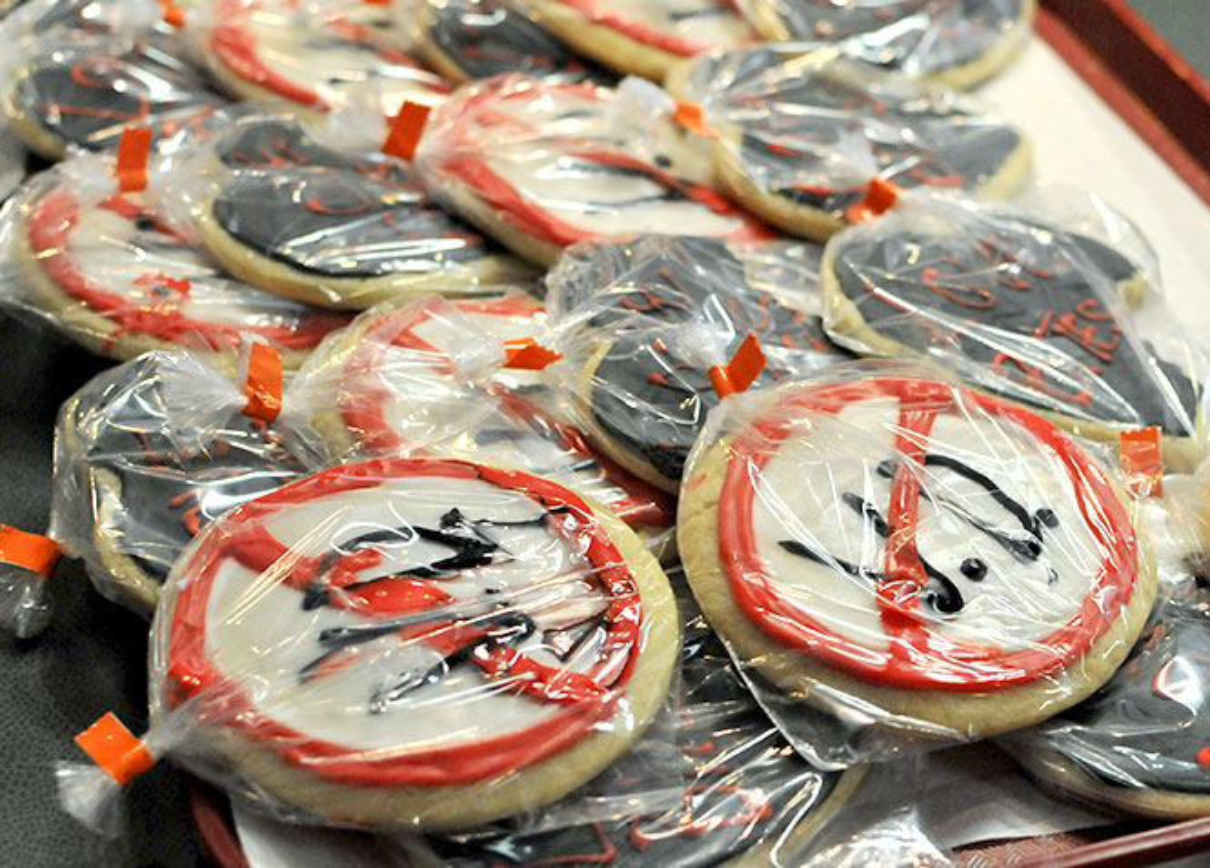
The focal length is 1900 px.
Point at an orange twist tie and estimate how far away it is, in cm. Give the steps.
Position in the image: (115, 748)
Edge pixels: (88, 728), (142, 772)
Apparent span = sqrt((142 - 88)^2 + (772 - 728)^2) = 70 px
Real span ≈ 1.2 cm
Distance = focal length * real span / apparent span = 1900 * 1.2 / 70 = 32.6 cm
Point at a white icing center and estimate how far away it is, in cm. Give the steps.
Position in the image: (384, 663)
Edge pixels: (206, 648), (603, 594)
Apparent span = sqrt((603 - 206)^2 + (648 - 594)^2) = 401 px
Real span ≈ 7.1 cm
Distance = focal length * real span / apparent span = 1900 * 7.1 / 401 = 33.6 cm
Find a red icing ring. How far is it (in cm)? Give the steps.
Position in the image: (302, 568)
Edge pixels: (171, 626), (637, 645)
Apparent span = sqrt((637 - 171)^2 + (645 - 626)^2) = 466 px
Real span ≈ 8.1 cm
Distance = focal length * real span / apparent span = 1900 * 8.1 / 466 = 33.0 cm
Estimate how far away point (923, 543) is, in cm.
36.1
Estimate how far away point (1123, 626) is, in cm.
35.8
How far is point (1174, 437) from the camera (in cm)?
40.8
